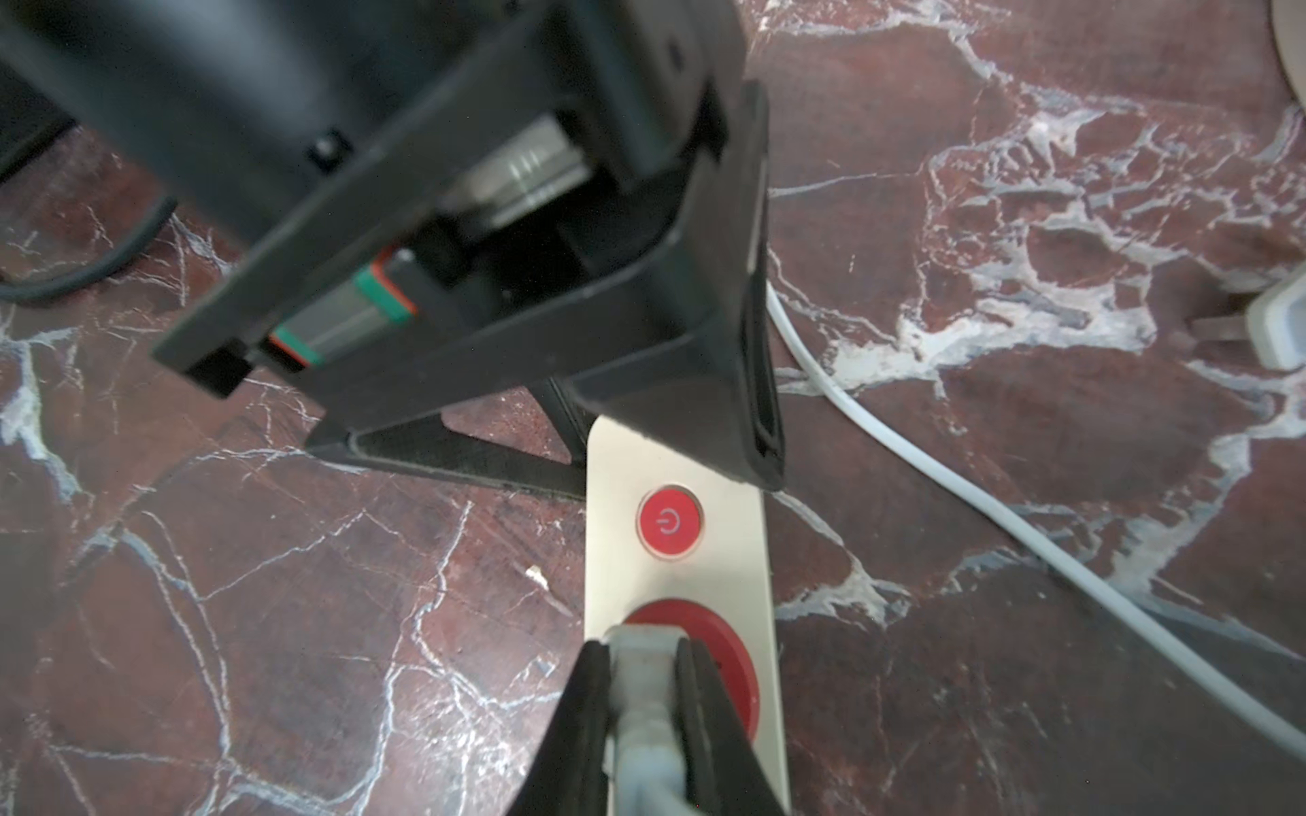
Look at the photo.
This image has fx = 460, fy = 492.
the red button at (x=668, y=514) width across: 1.6 cm
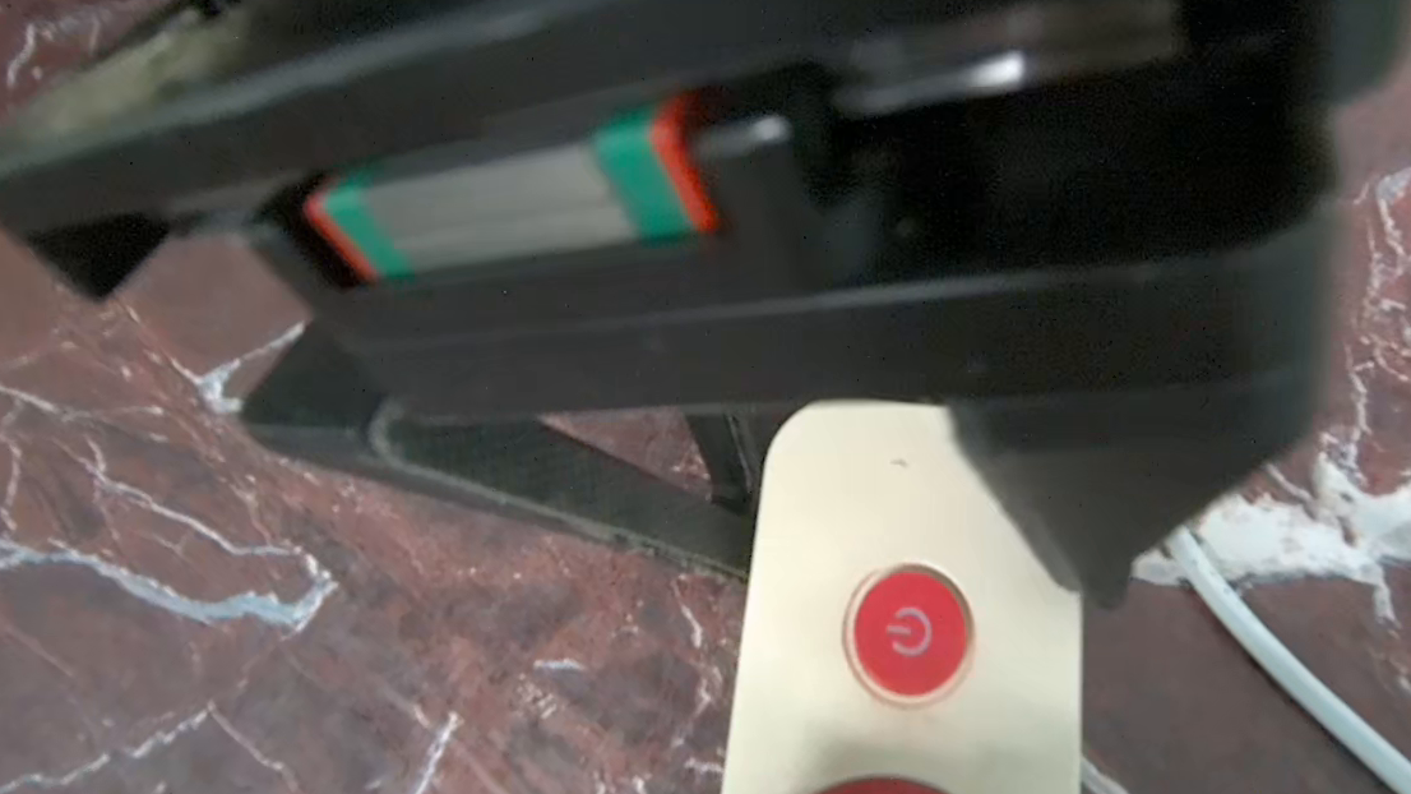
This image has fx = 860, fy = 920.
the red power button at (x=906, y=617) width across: 1.6 cm
